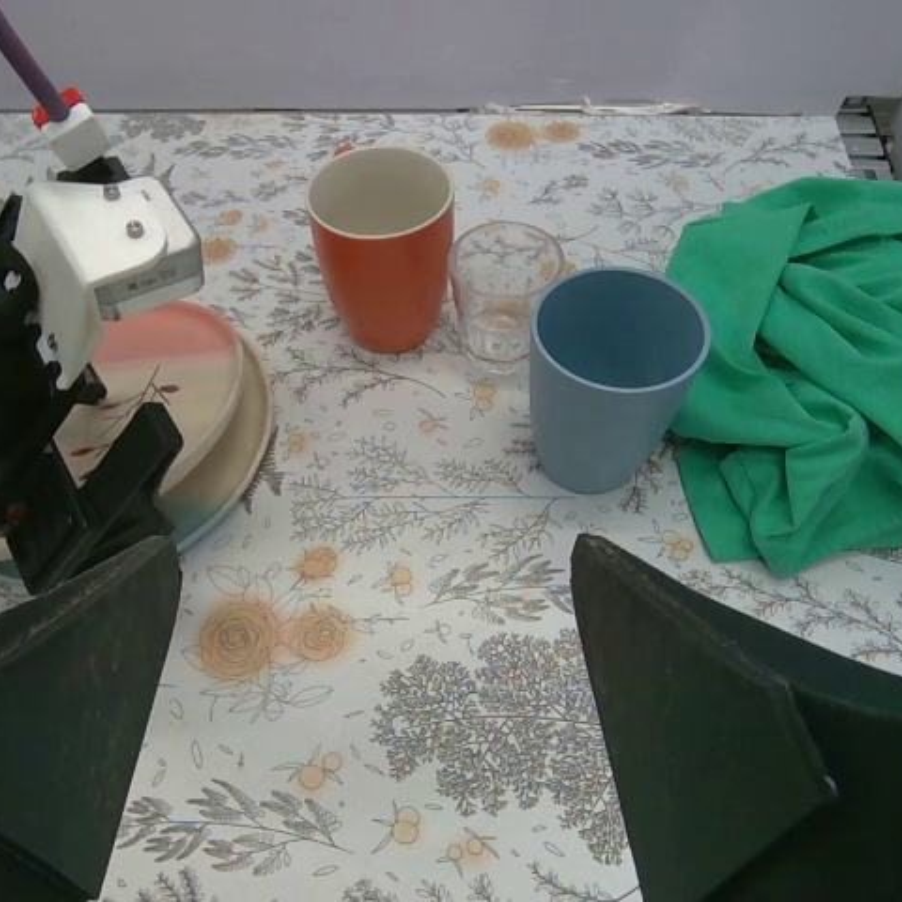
Question: To get to the green cloth at (x=827, y=418) in this view, which way must the orange mug slide, left or right?
Answer: right

Question: Considering only the vertical axis of the image, is the green cloth at (x=827, y=418) down or up from the orange mug?
Answer: down

Question: Does a forward move of 20 centimetres take the gripper's fingertips past the orange mug? Reply YES or NO.
Answer: NO

